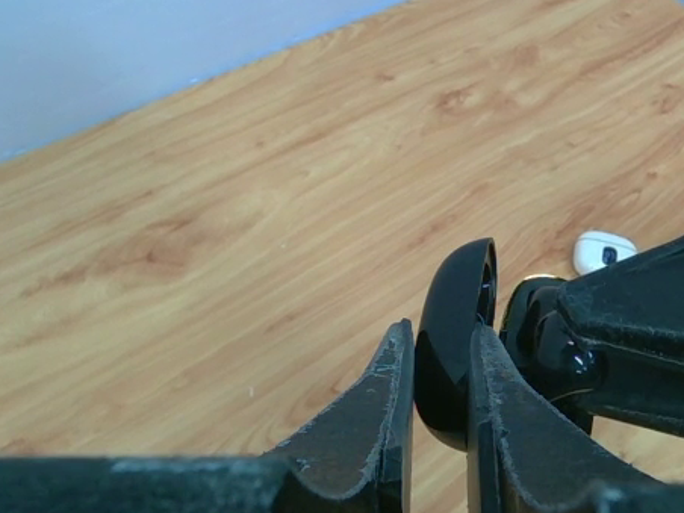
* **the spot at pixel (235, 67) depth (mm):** 662
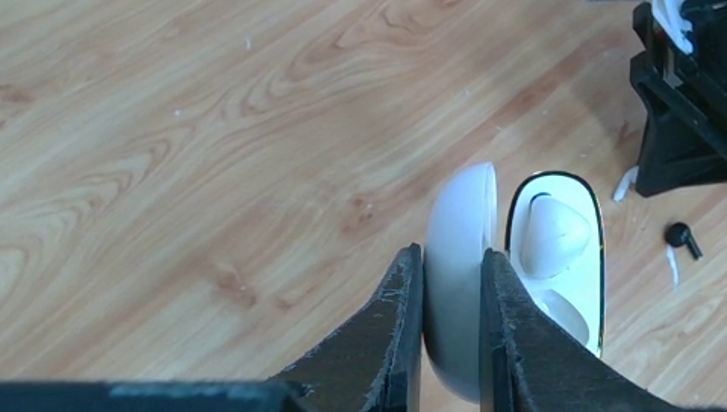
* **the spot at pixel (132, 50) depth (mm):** 442
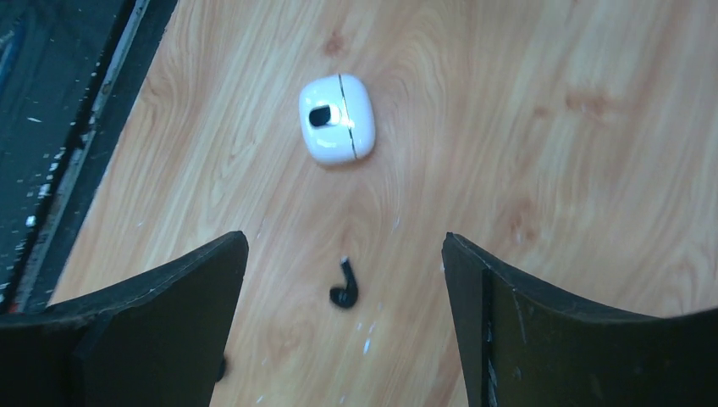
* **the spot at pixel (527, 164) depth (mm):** 230
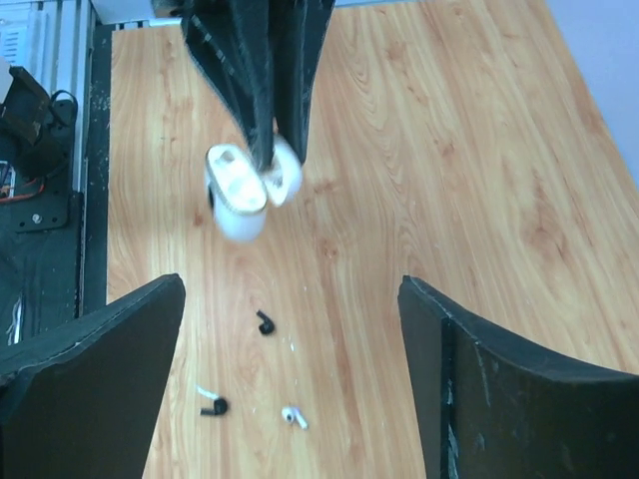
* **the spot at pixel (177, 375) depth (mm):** 474
